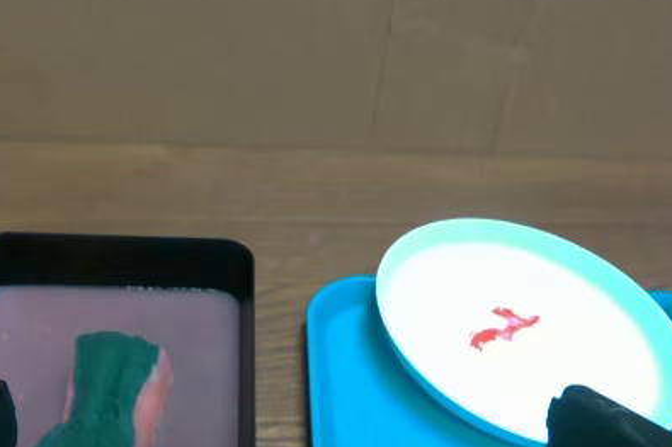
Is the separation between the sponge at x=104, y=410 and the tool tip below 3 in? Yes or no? No.
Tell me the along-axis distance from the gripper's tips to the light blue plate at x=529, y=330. Roughly 8.4 in ahead of the tips.
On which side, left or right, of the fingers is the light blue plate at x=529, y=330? Right, I think.
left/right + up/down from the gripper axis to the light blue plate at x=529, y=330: The gripper should go 6.2 in to the right and 5.9 in down.
